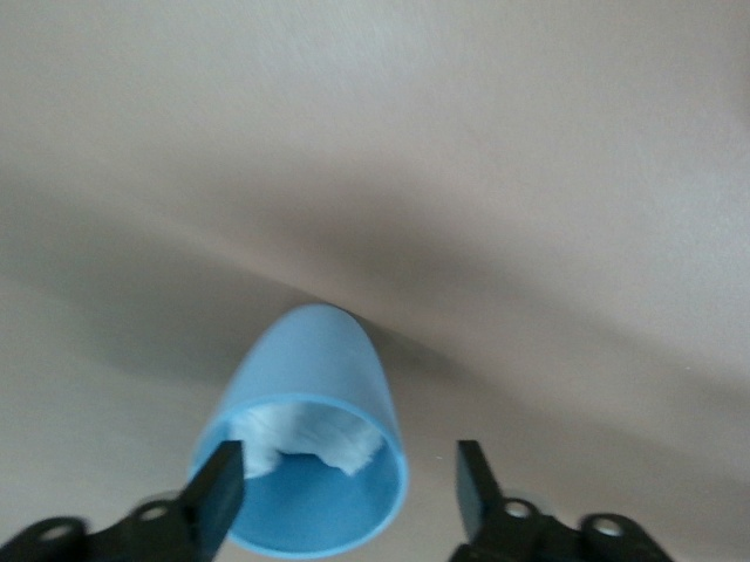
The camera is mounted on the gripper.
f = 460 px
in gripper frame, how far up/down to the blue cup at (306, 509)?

0.033 m down

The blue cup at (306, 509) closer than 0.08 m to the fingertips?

Yes

